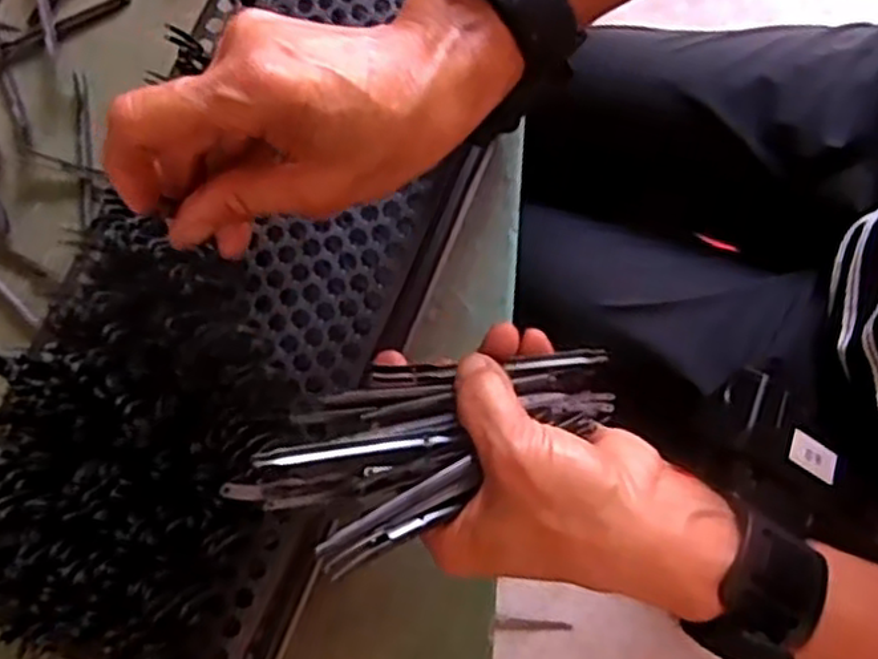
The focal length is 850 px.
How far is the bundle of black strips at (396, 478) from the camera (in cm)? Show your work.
Edges: (316, 548), (608, 366)
Physical size ≈ 12.9 cm
Apparent size = √((608 - 316)² + (548 - 366)²) = 344 px
Distance from the camera = focal length · physical size / apparent size = 850 · 12.9 / 344 = 31.9 cm
